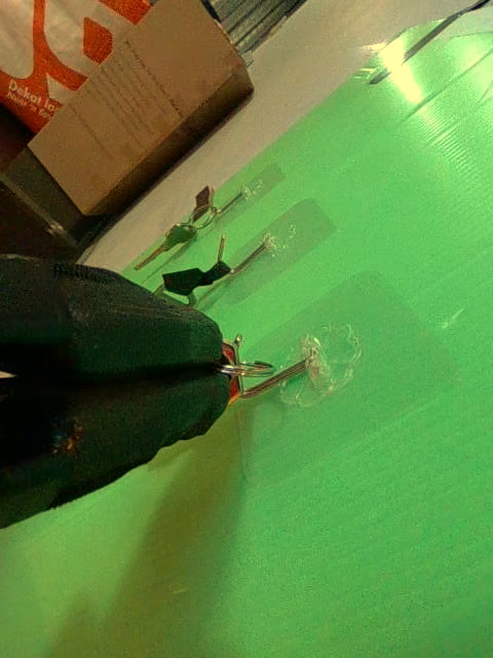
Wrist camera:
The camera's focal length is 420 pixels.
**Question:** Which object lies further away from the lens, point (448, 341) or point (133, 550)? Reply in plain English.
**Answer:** Of point (448, 341) and point (133, 550), the one farther from the camera is point (133, 550).

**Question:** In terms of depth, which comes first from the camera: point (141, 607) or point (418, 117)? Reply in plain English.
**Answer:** Of the two, point (141, 607) and point (418, 117), the one nearest the camera is point (141, 607).

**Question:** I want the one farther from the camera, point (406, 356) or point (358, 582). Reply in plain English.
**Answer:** Between point (406, 356) and point (358, 582), the greater distance from the camera belongs to point (406, 356).

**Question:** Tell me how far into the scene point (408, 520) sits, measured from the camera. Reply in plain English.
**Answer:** The z-distance from the camera to point (408, 520) is 7.2 centimetres.

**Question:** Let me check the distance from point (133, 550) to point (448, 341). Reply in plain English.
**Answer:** A straight line from point (133, 550) to point (448, 341) would be 9.5 centimetres long.

